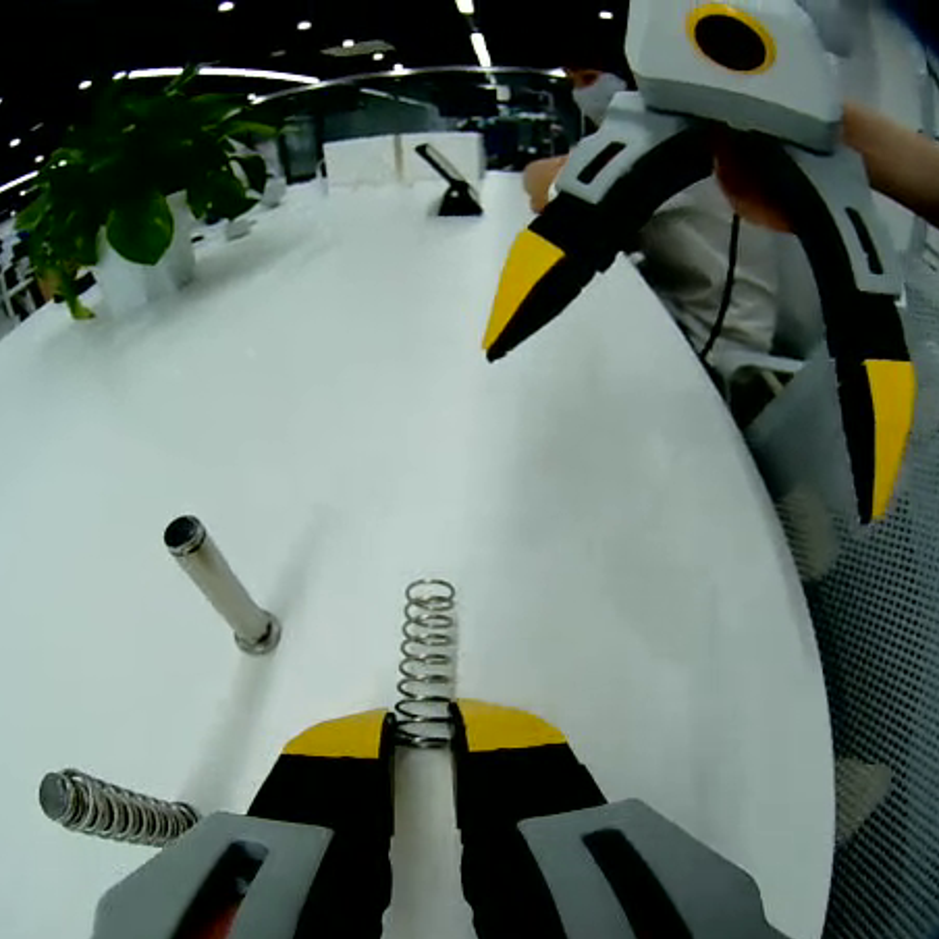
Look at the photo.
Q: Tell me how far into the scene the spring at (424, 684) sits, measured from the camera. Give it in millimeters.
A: Approximately 130 mm.
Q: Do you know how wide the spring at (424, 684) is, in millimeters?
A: Roughly 17 mm.
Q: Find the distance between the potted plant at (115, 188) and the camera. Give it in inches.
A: Roughly 11.0 in.
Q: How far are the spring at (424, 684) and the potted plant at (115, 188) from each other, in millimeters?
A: The distance is about 505 mm.
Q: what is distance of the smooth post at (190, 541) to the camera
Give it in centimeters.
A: Roughly 10.2 cm.
